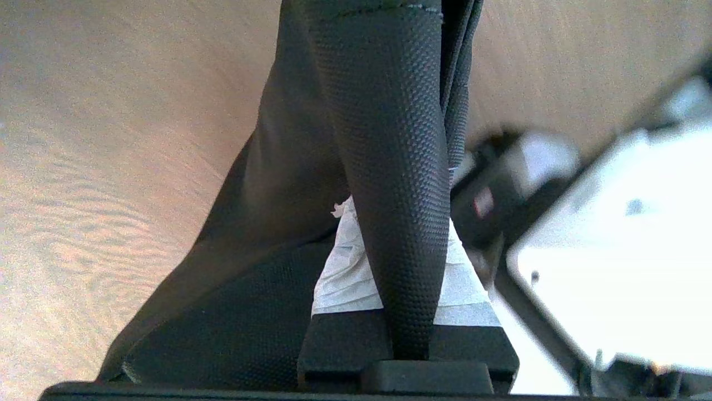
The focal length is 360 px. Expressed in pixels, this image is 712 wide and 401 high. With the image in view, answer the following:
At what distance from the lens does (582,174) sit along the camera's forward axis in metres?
0.403

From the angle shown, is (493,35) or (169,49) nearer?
(169,49)

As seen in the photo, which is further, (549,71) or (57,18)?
(549,71)

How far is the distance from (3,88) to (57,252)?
0.714 ft

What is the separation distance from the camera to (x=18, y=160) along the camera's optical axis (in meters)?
0.457

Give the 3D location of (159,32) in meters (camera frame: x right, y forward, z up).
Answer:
(-0.277, 0.500, 0.241)

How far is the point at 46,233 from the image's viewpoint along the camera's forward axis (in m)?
0.488

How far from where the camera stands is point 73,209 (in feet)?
1.629

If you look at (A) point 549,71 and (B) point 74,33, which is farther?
(A) point 549,71

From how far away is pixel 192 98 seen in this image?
0.537m

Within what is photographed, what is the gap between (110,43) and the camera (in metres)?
0.475

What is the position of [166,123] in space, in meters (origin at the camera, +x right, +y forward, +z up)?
(-0.280, 0.527, 0.119)

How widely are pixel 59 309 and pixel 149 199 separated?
20.2 cm

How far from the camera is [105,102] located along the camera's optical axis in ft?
1.594

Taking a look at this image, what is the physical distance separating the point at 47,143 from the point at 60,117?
3.8cm

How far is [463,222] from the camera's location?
49.1 cm

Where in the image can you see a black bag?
(384, 140)

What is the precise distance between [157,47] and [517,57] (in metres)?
0.747
